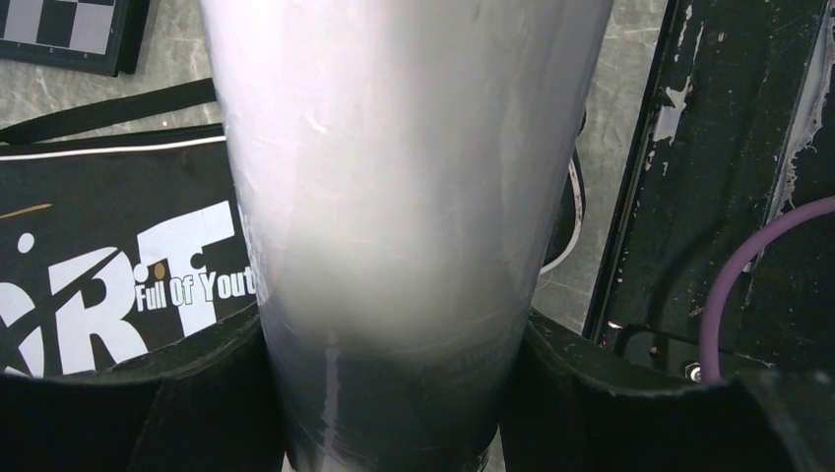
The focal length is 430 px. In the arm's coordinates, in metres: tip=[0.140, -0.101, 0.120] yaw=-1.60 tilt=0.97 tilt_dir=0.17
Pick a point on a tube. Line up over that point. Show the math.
Tube: at (401, 103)
Spot straight below the gripper: (454, 278)
Offset right in the image ≈ 0.029 m (measured parallel to the ground, though from here the point appears left of the landing spot)
Offset up in the image ≈ 0.029 m
Image right, in the arm's axes = (cos(yaw), sin(yaw)) = (cos(-1.60), sin(-1.60)) = (-0.029, -1.000)
Image up, in the arm's axes = (-sin(yaw), cos(yaw)) = (1.000, -0.029)
Move = offset right × image right + offset up × image up = 0.029 × (-0.029, -1.000) + 0.029 × (1.000, -0.029) = (0.028, -0.030) m
New position = tip + move = (0.140, -0.101) + (0.028, -0.030) = (0.168, -0.131) m
Distance to move = √(0.028² + (-0.030)²) = 0.041 m
Lined up to begin with (within 0.02 m)? 0.041 ≥ 0.02, so no
